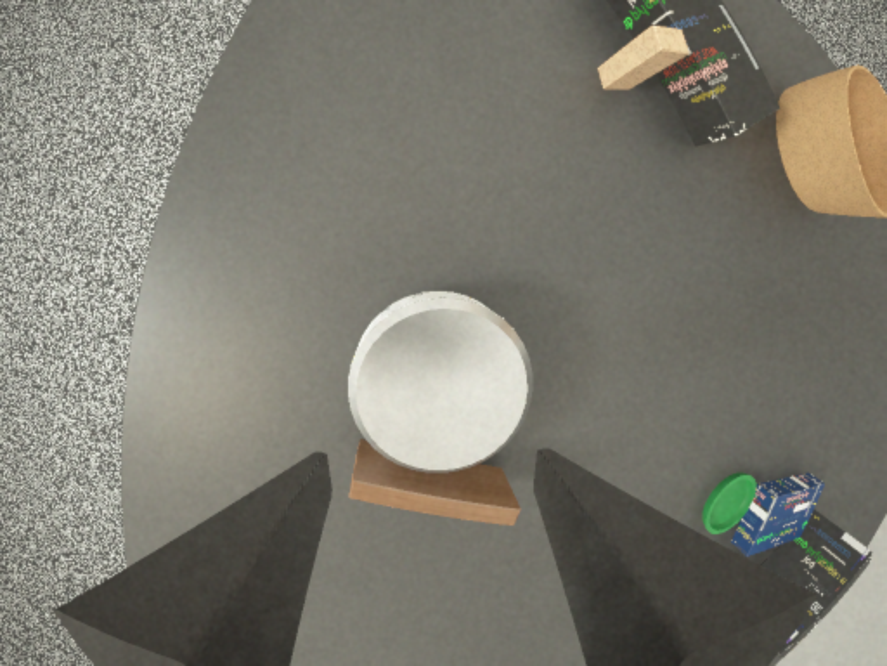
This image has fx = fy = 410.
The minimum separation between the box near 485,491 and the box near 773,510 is 24.5 cm.
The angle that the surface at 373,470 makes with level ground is 90 deg.
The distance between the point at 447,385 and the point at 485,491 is 6.4 cm.
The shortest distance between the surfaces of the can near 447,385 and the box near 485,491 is 0.5 cm.
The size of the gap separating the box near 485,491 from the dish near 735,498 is 18.2 cm.
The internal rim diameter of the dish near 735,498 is 4.9 cm.
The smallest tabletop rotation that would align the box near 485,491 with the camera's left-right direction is 16 deg.
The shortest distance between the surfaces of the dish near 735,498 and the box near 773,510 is 0.7 cm.
